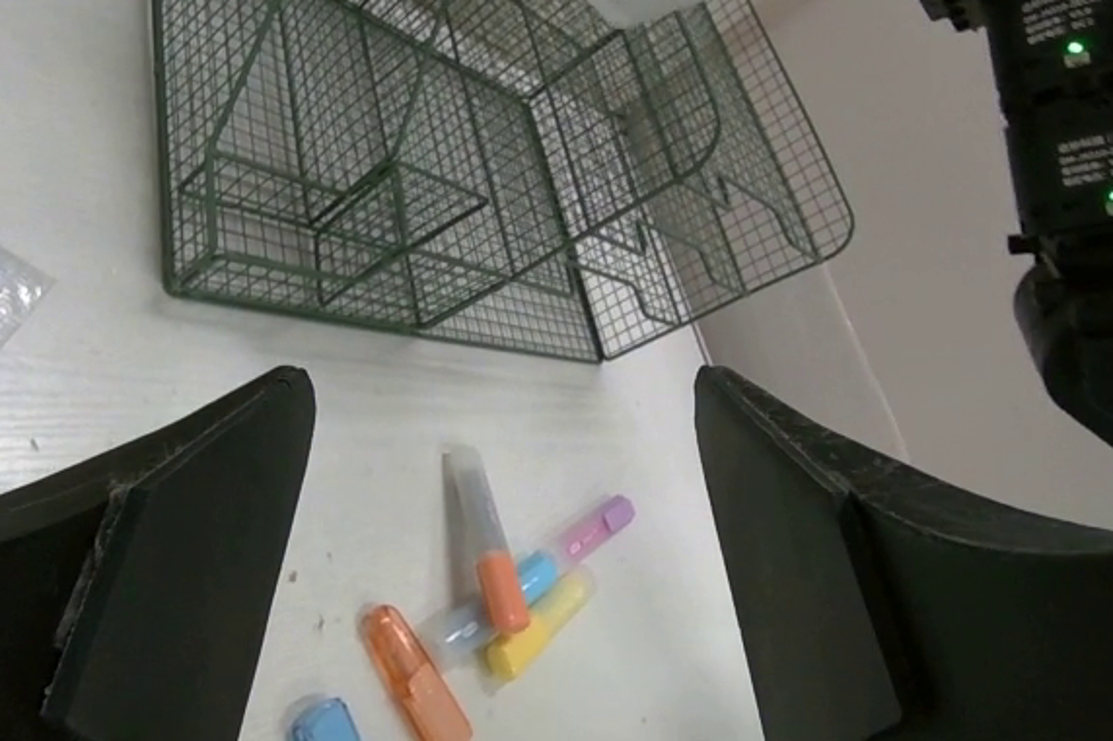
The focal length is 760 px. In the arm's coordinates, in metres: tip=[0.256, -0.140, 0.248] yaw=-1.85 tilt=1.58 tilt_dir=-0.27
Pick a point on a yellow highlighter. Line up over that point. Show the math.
Yellow highlighter: pixel (510, 654)
Spot straight below the gripper: (29, 637)
Error right in the image ≈ 0.245 m
Error up in the image ≈ 0.039 m, ignoring height (the point only appears below the landing spot because of the viewpoint)
Image right, in the arm's axes = (cos(yaw), sin(yaw)) = (cos(-1.85), sin(-1.85)) = (-0.276, -0.961)
Image up, in the arm's axes = (-sin(yaw), cos(yaw)) = (0.961, -0.276)
Move = error right × image right + error up × image up = 0.245 × (-0.276, -0.961) + 0.039 × (0.961, -0.276) = (-0.030, -0.246) m
Target = tip + move = (0.256, -0.140) + (-0.030, -0.246) = (0.226, -0.386) m
Length of the move = √((-0.030)² + (-0.246)²) = 0.248 m
Lined up to begin with (within 0.02 m)? 0.248 ≥ 0.02, so no
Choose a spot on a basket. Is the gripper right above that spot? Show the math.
Basket: pixel (337, 109)
Spot straight below the gripper: (29, 637)
Error right in the image ≈ 0.061 m
Error up in the image ≈ 0.373 m
Image right, in the arm's axes = (cos(yaw), sin(yaw)) = (cos(-1.85), sin(-1.85)) = (-0.276, -0.961)
Image up, in the arm's axes = (-sin(yaw), cos(yaw)) = (0.961, -0.276)
Move = error right × image right + error up × image up = 0.061 × (-0.276, -0.961) + 0.373 × (0.961, -0.276) = (0.342, -0.162) m
Target = tip + move = (0.256, -0.140) + (0.342, -0.162) = (0.598, -0.302) m
Length of the move = √(0.342² + (-0.162)²) = 0.378 m
Lined up (within 0.02 m)? 0.378 ≥ 0.02, so no
